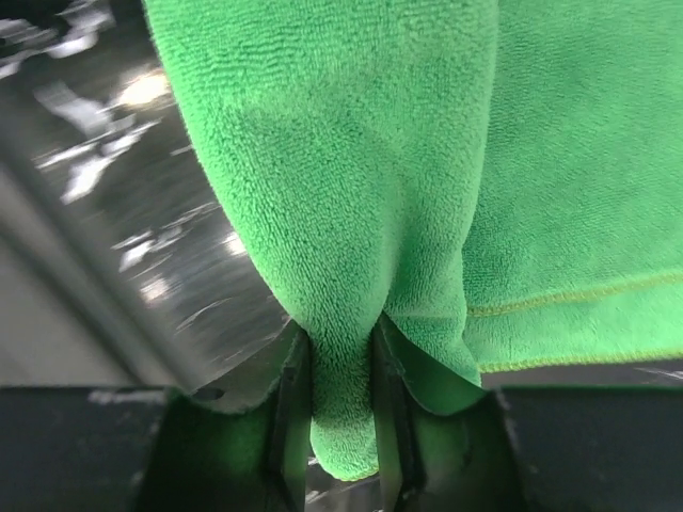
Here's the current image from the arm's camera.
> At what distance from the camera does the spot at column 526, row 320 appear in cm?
approximately 16.6 cm
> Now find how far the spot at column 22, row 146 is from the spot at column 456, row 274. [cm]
approximately 17.4 cm
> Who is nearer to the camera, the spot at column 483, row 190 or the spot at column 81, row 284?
the spot at column 483, row 190
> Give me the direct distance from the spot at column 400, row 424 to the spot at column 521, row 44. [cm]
approximately 12.1 cm
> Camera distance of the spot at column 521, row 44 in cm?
approximately 12.9 cm
